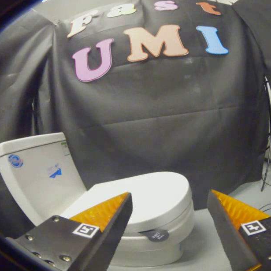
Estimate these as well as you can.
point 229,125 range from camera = 67.3 cm
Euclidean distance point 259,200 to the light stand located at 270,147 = 44.7 cm
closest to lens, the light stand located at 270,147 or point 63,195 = Point 63,195
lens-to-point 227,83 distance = 65.0 cm
